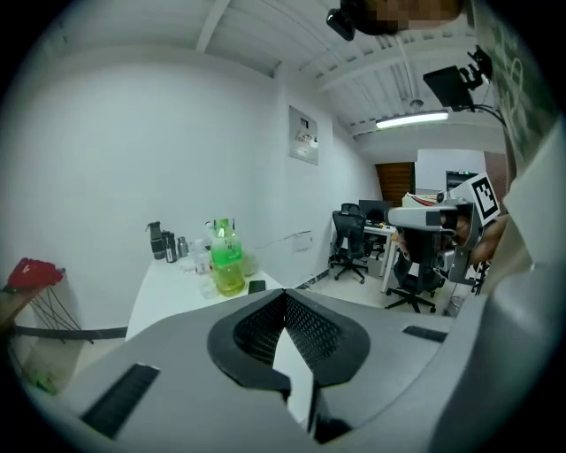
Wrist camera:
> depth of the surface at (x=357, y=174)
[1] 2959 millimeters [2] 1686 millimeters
[1]
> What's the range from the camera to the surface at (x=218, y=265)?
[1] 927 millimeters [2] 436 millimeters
[2]
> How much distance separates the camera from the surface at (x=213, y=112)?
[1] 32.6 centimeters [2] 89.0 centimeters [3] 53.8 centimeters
[2]
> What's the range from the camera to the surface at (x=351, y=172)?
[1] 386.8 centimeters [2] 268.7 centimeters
[2]
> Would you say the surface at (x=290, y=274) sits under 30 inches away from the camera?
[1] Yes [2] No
[2]
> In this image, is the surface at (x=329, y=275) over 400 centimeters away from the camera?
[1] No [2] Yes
[1]
